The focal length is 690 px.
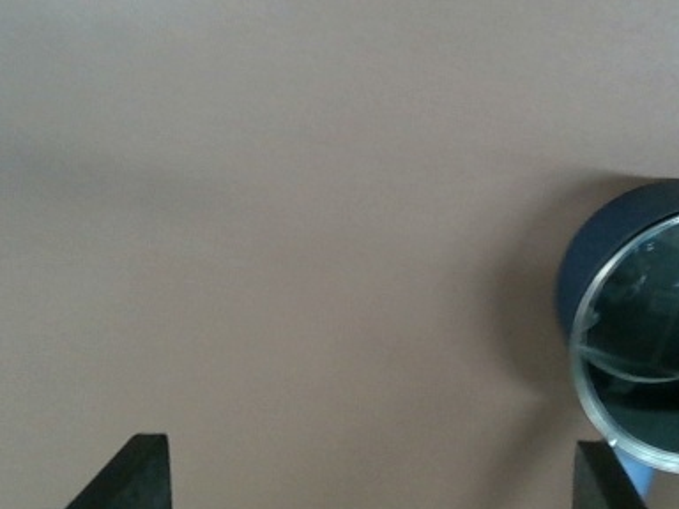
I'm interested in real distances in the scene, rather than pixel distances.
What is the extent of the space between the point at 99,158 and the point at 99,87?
0.048 metres

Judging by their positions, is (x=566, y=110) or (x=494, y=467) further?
(x=494, y=467)

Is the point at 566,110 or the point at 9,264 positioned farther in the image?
the point at 9,264

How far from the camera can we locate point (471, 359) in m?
0.497

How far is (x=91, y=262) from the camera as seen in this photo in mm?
507

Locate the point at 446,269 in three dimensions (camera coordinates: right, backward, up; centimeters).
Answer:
(7.6, -47.9, -1.0)

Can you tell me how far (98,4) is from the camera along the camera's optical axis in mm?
453

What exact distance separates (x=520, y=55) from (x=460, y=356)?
216mm

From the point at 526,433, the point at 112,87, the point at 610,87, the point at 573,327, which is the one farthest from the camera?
the point at 526,433

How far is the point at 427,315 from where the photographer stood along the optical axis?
49.0 cm

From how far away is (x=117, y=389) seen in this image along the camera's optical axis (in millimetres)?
536

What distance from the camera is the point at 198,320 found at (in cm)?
51.2

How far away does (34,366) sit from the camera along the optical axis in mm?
538

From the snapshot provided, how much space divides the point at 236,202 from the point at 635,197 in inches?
10.58

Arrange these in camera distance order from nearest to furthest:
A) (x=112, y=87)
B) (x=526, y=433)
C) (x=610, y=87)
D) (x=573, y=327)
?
1. (x=573, y=327)
2. (x=610, y=87)
3. (x=112, y=87)
4. (x=526, y=433)

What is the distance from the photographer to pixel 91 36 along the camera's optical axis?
459mm

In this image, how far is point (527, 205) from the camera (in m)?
0.458

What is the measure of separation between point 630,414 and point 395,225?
7.73 inches

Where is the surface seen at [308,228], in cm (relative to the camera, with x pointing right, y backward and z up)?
(-2.0, -48.1, 1.8)

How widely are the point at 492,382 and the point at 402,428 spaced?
0.077 metres

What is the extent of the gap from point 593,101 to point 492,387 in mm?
218

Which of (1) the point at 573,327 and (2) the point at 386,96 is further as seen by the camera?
(2) the point at 386,96

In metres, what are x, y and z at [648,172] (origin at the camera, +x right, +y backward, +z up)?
(0.209, -0.441, 0.055)
